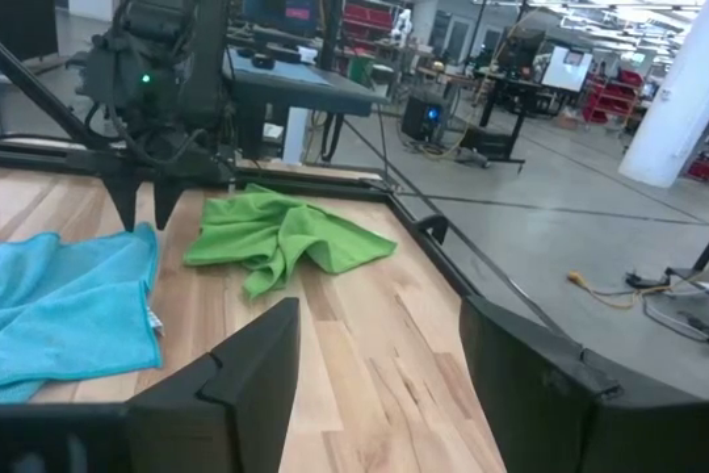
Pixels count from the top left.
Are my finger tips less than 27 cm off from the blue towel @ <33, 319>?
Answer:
No
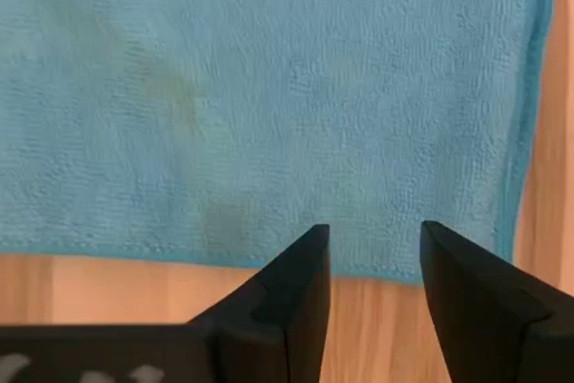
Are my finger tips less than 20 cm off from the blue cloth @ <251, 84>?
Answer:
Yes
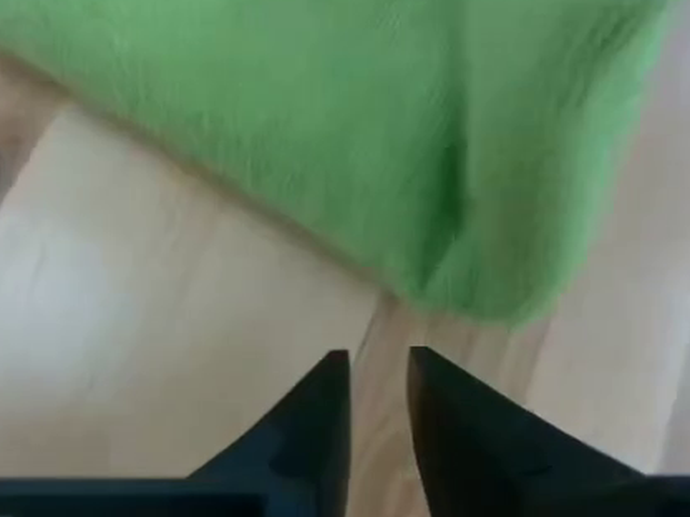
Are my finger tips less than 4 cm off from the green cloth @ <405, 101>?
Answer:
No
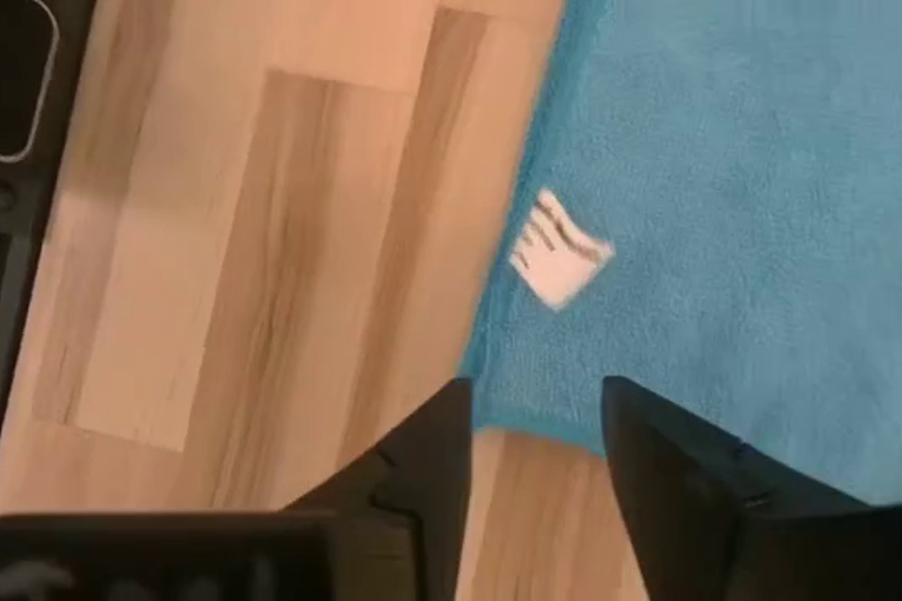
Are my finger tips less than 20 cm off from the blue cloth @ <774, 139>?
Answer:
Yes
